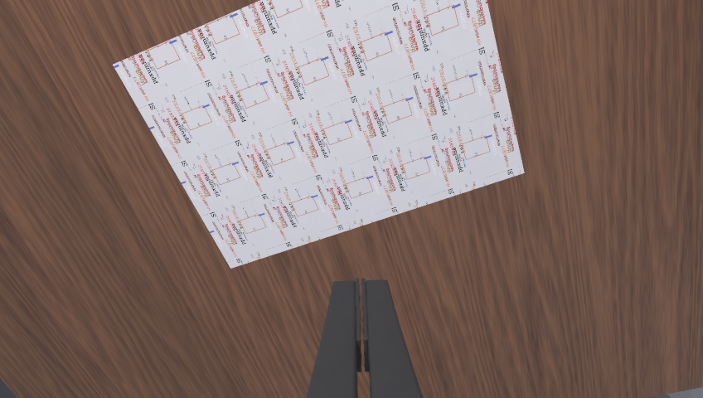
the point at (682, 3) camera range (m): 0.305
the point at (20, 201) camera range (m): 0.380
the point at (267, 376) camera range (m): 0.465
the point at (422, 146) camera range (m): 0.352
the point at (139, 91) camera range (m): 0.337
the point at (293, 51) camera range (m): 0.323
